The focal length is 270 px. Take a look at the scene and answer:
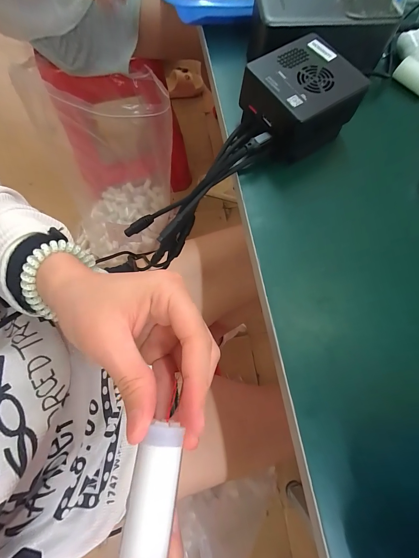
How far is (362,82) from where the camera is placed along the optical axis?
215mm

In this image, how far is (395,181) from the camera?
0.903 ft

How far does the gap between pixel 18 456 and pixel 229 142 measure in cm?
30.7

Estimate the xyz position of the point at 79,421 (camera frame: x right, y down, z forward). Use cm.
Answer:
(-12.7, 13.9, 26.3)

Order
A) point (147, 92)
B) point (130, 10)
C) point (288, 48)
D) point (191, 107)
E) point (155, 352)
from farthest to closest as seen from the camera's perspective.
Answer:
1. point (191, 107)
2. point (147, 92)
3. point (130, 10)
4. point (288, 48)
5. point (155, 352)

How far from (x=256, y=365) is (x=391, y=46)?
0.772m

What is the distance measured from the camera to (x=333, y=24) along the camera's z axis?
0.240 m

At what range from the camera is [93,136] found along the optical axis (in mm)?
580

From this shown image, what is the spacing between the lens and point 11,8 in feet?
1.842

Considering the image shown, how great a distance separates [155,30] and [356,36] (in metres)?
0.559

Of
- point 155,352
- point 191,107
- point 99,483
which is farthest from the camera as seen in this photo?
point 191,107

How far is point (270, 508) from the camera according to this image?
775mm

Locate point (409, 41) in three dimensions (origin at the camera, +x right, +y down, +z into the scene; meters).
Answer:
(0.204, -0.241, 0.273)

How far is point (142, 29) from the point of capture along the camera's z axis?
2.018 ft

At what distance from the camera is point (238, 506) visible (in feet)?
2.141

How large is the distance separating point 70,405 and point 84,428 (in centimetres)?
2.8

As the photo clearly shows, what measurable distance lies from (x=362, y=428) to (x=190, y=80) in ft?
4.720

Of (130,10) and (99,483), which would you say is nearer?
(99,483)

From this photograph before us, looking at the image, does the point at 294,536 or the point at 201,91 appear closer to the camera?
the point at 294,536

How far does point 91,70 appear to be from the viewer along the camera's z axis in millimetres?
633

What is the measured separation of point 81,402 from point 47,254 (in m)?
0.165

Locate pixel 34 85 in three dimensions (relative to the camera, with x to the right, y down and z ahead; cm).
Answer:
(-37.2, -41.1, 56.9)
